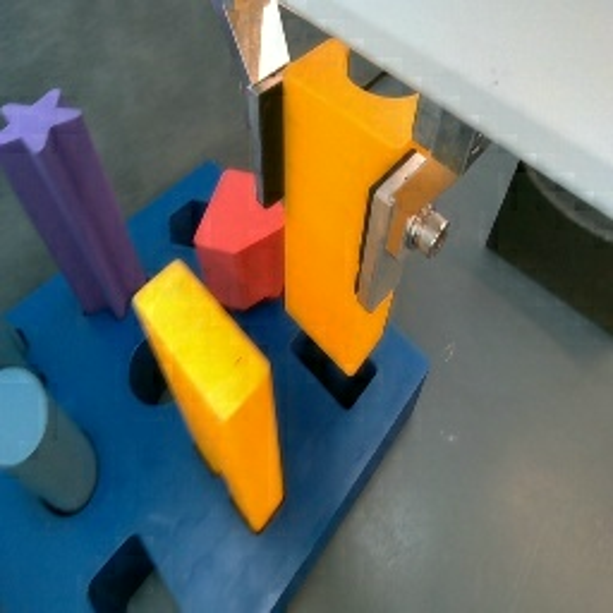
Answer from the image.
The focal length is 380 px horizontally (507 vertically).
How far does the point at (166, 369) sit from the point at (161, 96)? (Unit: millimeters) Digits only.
261
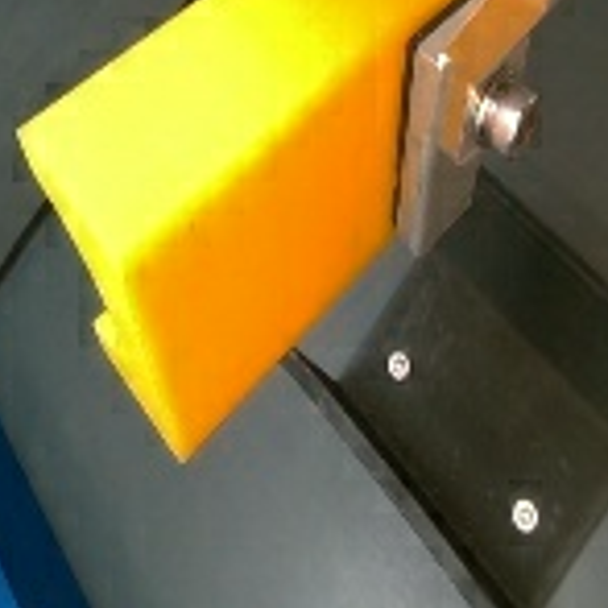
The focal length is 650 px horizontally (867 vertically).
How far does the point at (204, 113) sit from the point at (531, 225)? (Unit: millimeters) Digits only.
200
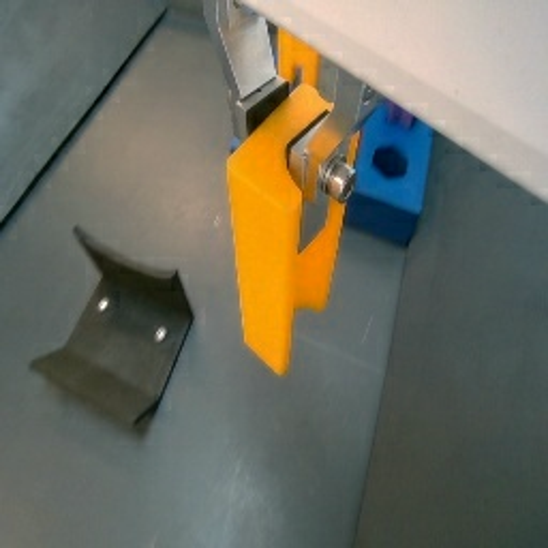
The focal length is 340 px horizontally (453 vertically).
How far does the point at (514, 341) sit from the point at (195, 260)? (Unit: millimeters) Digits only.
320
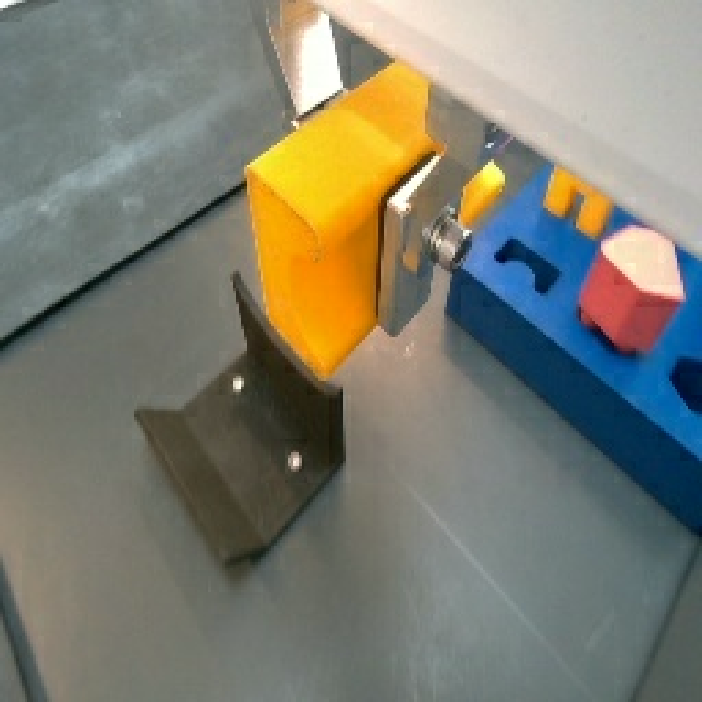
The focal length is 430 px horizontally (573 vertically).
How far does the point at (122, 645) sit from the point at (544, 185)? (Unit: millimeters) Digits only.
461
